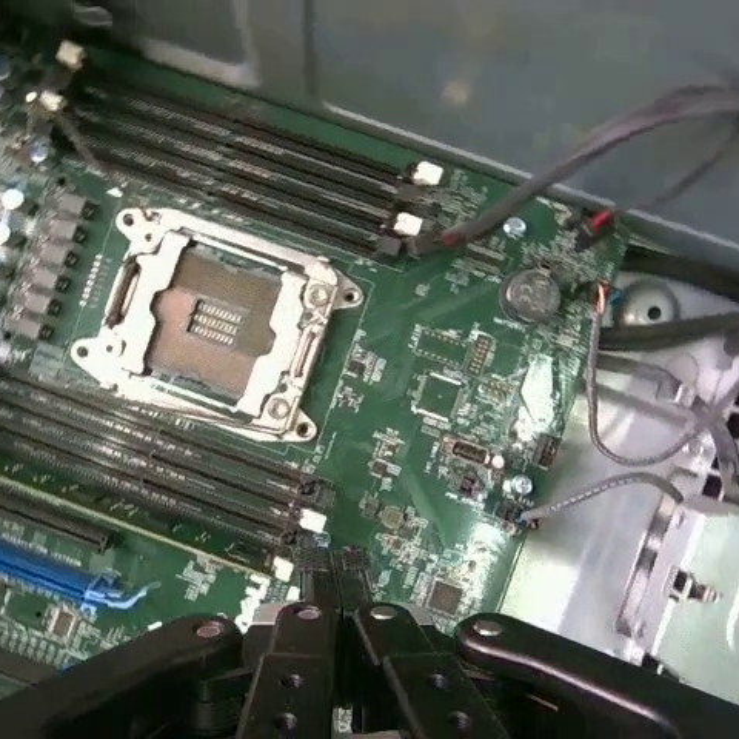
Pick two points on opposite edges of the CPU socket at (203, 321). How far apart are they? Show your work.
Actual size ≈ 8.4 cm
Edges: (111, 291), (316, 358)
Apparent size = √((316 − 111)² + (358 − 291)²) = 216 px
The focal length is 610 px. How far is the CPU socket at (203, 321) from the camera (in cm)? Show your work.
Depth = focal length × actual size ÷ apparent size = 610 × 8.4 ÷ 216 = 23.7 cm
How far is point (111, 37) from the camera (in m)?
0.236
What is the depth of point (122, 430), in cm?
24.1
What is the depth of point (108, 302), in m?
0.236
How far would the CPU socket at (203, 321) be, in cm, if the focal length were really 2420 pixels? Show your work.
Depth = focal length × actual size ÷ apparent size = 2420 × 8.4 ÷ 216 = 94.1 cm
